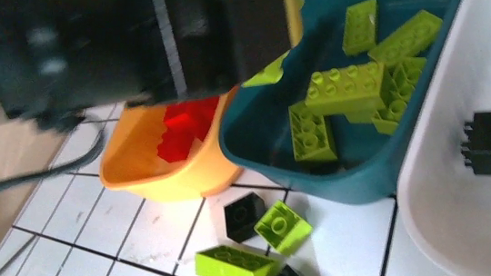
Okay, the long green brick at (415, 34) versus the orange tub at (133, 166): which one's closer to the camera?
The long green brick
Let's figure out how wide the lime brick at (282, 227) is. (Unit: centimeters)
Around 3.7 centimeters
What's the camera depth reading for the lime brick at (282, 227)? (Unit: centimeters)
Around 29.1 centimeters
